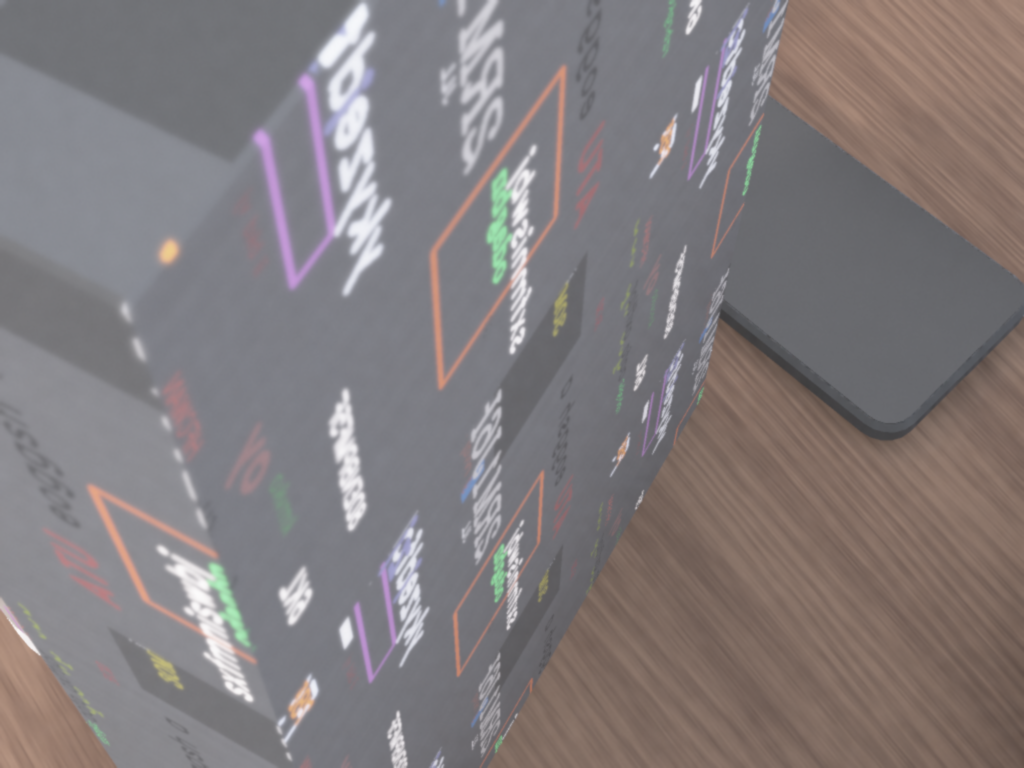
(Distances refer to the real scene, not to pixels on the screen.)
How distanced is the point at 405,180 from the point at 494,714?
0.771 ft

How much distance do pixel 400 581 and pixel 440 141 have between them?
9.3 centimetres

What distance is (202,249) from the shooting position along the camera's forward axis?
0.474 ft

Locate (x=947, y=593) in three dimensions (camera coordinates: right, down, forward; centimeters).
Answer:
(11.9, 5.7, 44.5)

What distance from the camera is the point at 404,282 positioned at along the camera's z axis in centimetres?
19.7

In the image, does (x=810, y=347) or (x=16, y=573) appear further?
(x=810, y=347)

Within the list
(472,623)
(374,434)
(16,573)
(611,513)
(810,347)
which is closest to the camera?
(374,434)

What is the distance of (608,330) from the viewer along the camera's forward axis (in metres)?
0.316

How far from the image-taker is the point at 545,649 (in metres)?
0.420

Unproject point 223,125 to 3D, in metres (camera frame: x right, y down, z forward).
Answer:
(-0.026, -0.023, 0.146)

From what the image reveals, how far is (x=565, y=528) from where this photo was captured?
369mm

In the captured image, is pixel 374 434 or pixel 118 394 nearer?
pixel 118 394

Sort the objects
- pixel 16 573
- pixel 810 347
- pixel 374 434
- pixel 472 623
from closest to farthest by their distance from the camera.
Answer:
pixel 374 434, pixel 16 573, pixel 472 623, pixel 810 347

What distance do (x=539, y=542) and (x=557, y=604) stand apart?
61 mm

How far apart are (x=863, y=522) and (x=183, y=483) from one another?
0.319m

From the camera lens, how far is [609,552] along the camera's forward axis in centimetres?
44.6

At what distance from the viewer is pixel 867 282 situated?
486mm

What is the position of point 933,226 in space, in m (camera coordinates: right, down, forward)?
(0.128, -0.048, 0.496)

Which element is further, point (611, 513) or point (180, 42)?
point (611, 513)

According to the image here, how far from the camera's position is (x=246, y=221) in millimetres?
150

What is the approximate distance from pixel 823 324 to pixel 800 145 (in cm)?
6.6

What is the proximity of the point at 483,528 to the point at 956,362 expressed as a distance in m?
0.225

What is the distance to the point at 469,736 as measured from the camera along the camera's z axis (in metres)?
0.376
